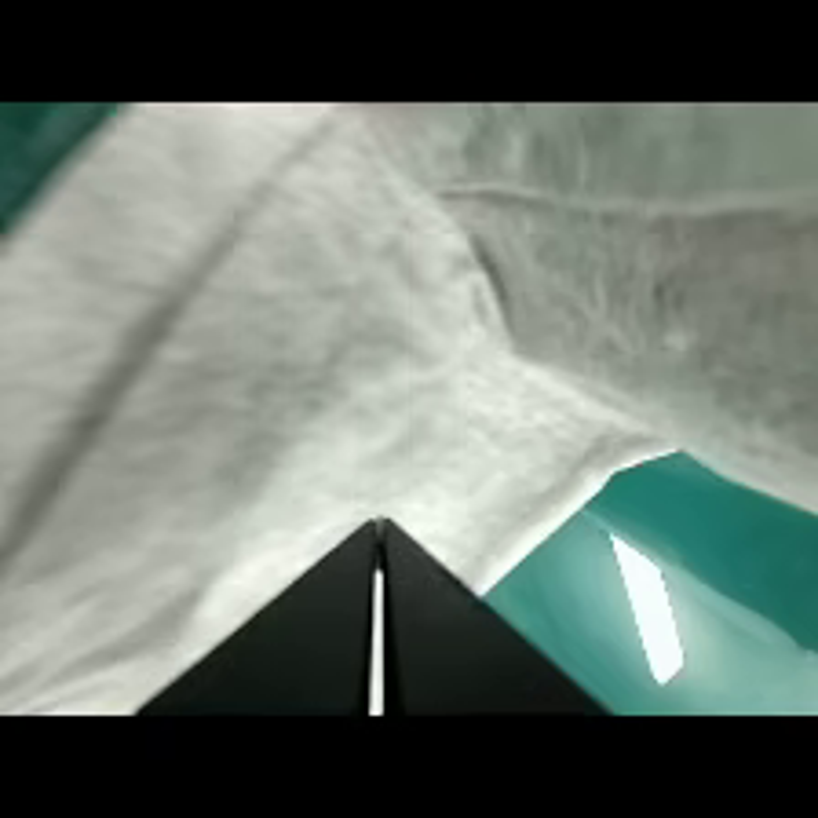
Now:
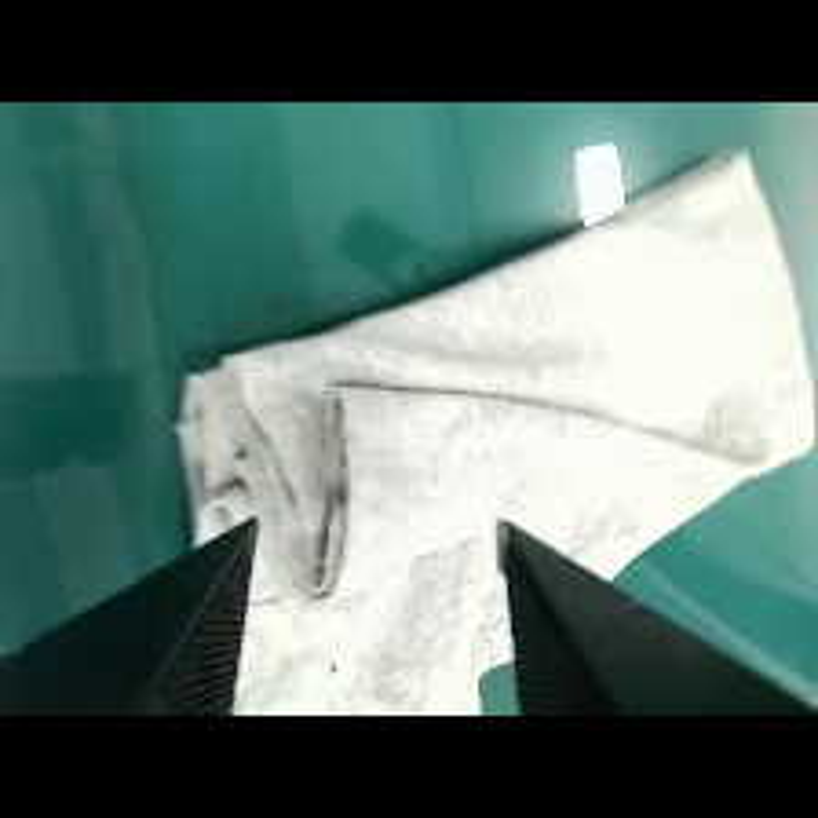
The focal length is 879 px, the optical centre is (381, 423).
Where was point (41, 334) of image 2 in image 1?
out of view
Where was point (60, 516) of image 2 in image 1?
out of view
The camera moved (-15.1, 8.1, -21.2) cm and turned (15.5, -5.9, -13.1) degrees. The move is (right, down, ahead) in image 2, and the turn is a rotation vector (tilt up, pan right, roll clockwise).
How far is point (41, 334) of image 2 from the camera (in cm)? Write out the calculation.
Same point in image 1: out of view, so can't triangulate
Estimated depth: about 32.7 cm
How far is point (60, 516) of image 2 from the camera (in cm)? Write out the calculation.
Same point in image 1: out of view, so can't triangulate
Estimated depth: about 33.3 cm
